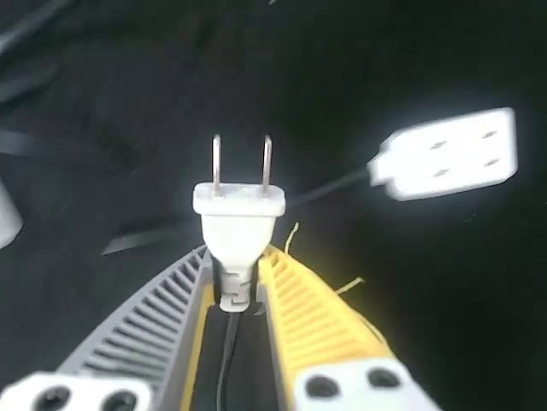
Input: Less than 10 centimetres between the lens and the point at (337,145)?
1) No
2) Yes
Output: 1) No
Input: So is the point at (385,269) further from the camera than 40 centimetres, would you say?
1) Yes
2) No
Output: 2) No
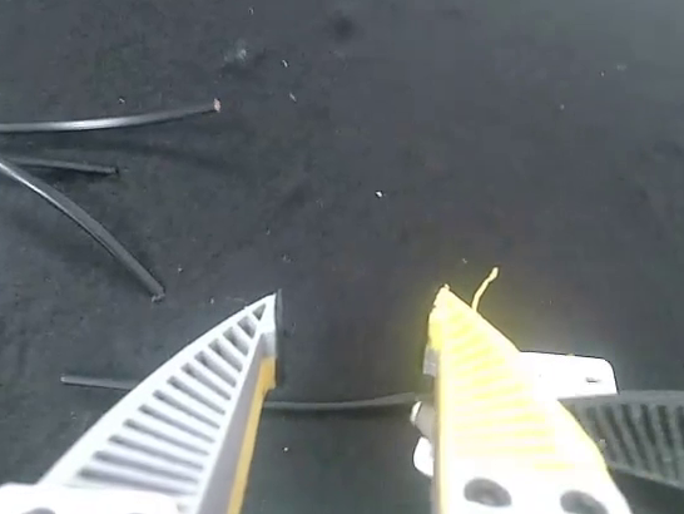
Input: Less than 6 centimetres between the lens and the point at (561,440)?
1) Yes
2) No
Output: 2) No
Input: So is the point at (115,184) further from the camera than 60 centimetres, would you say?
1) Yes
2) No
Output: 2) No
